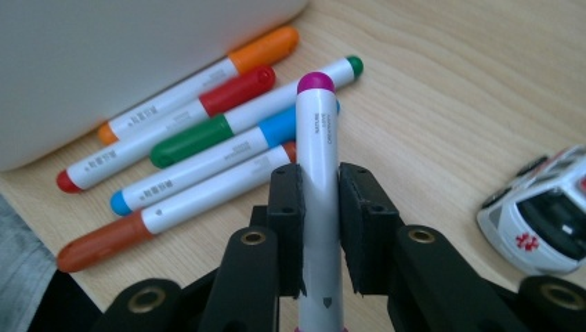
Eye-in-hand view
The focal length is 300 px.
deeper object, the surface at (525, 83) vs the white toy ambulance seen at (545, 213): the surface at (525, 83)
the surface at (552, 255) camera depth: 5 in
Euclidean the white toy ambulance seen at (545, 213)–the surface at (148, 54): 8 in
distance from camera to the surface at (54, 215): 7 in
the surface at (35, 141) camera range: 6 in
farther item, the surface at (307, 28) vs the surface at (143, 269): the surface at (307, 28)
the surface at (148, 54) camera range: 6 in
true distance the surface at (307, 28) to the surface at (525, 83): 6 in
